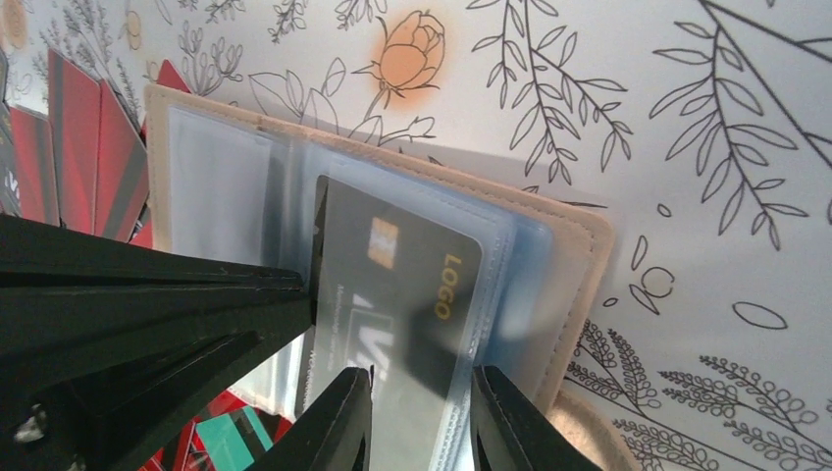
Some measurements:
Which direction along each gripper axis, and how far, to get the fingertips on the black card seen at (399, 262) (cm)? Tell me briefly. You'd move 0.7 cm left, 2.3 cm up and 1.8 cm forward.
Are the gripper fingertips closer than 28 cm to the red VIP card seen at (74, 88)? yes
Robot, how far up or down in your own frame do you need to shift to line up with the card holder seen at (267, 149) (cm)? Tell me briefly. Jog 4.3 cm up.
Should the hand be moved left or right to match up with the card holder seen at (267, 149)? Tell me briefly. The card holder seen at (267, 149)? left.
